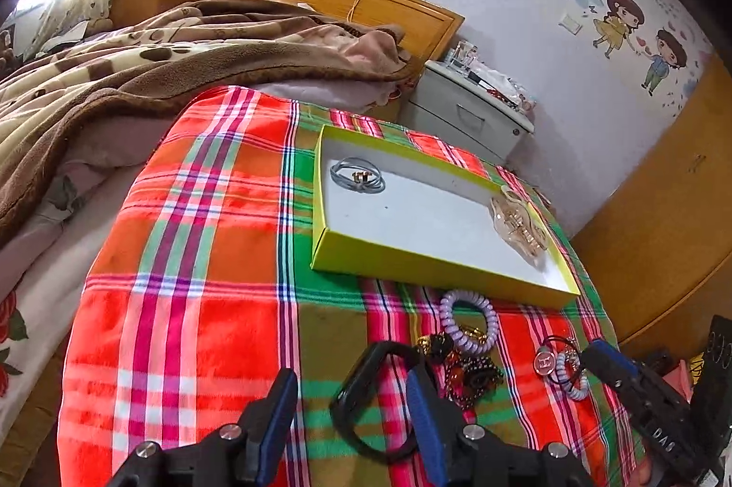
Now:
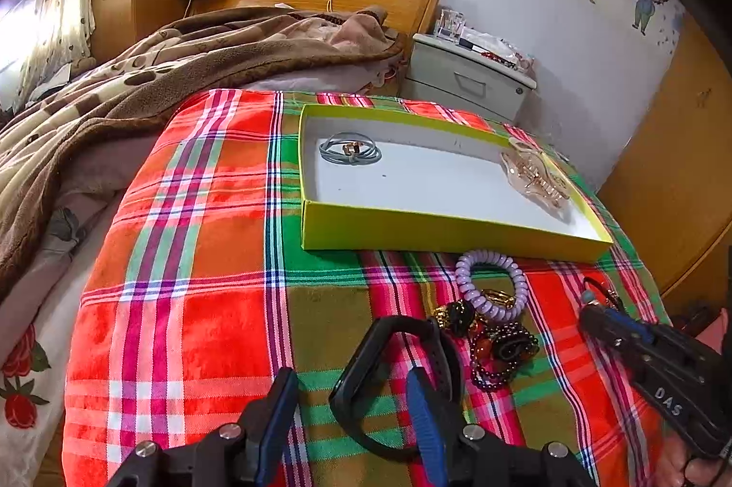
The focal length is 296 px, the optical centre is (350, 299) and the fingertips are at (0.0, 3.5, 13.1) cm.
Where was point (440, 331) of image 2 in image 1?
[425, 358]
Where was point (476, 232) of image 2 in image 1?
[460, 274]
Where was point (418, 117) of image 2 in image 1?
[422, 154]
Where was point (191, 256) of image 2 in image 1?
[206, 257]
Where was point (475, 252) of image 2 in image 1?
[458, 291]
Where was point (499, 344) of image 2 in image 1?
[471, 374]
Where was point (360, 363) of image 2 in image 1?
[361, 378]
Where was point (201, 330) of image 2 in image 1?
[217, 332]
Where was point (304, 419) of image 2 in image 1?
[305, 422]
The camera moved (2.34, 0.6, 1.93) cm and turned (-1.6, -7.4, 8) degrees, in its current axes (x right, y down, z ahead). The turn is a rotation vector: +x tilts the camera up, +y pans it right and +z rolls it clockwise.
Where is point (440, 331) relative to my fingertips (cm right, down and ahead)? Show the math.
Match in image 1: (425, 358)
Lens distortion: small
With the camera's turn undone = (425, 358) rotated by (1.6, 7.4, -8) degrees = (474, 338)
Disparity in x = 474 - 440 = 34 px
Pixels from centre = 474 - 350 = 124 px
Depth = (focal length * move right - pixels from centre * move ahead) / disparity = (296 * 2.34 - 124 * 1.93) / 34 = (692.64 - 239.32) / 34 = 453.32 / 34 = 13.3 cm
Right of the camera = (x - centre x) * depth / focal length = (440 - 350) * 13.3 / 296 = 4.0 cm
Down from the camera = (y - centre y) * depth / focal length = (331 - 299) * 13.3 / 296 = 1.4 cm
From the fingertips = (right, down, depth) - fingertips = (4.0, 1.4, 13.3) - (0.0, 3.5, 13.1) = (4.0, -2.1, 0.2) cm
Would closing now pinch that exact spot? no
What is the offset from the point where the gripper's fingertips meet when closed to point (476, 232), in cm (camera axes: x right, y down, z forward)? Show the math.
Match in image 1: (460, 274)
Lens distortion: too large to triangulate
Depth by eye ≈ 15.9 cm
Right of the camera ≈ 7.4 cm
Down from the camera ≈ -3.9 cm
From the fingertips = (right, down, depth) - fingertips = (7.4, -3.9, 15.9) - (0.0, 3.5, 13.1) = (7.4, -7.4, 2.8) cm
Would closing now pinch that exact spot? no
